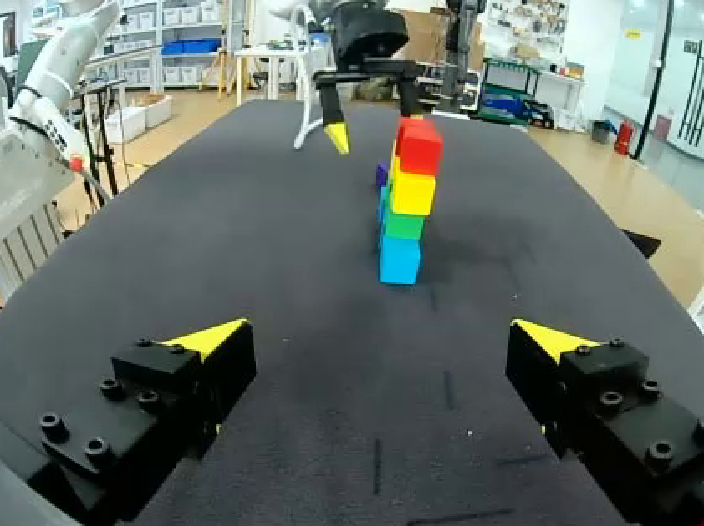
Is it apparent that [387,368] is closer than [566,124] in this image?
Yes

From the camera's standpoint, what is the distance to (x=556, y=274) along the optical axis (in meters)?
0.32

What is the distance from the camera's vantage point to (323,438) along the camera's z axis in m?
0.19

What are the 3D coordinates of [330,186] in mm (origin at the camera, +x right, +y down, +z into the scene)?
(-28, -96, 435)

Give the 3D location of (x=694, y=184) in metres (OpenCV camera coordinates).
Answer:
(3.654, -0.646, 2.380)

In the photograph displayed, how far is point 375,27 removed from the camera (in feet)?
1.02

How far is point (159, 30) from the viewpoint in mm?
3521

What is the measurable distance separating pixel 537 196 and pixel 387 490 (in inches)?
17.38

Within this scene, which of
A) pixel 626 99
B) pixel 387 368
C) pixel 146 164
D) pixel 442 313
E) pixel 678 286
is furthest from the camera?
pixel 626 99

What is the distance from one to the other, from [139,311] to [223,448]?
0.13 metres

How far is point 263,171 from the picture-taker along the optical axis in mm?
458

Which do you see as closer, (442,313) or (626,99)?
(442,313)

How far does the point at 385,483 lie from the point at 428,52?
411.7cm

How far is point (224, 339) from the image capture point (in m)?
0.09

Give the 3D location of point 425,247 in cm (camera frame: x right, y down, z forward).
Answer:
(7.2, -1.4, 34.4)

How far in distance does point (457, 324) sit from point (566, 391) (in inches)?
7.96

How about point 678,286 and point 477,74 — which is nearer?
point 678,286

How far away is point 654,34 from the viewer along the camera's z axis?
8.119ft

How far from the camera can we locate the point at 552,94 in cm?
384.7

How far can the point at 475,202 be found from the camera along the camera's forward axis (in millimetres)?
427

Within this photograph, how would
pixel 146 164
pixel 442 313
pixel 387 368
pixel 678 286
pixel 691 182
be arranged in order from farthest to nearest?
pixel 691 182 > pixel 146 164 > pixel 678 286 > pixel 442 313 > pixel 387 368

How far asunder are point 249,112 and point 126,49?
5.00 m

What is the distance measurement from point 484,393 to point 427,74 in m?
3.87
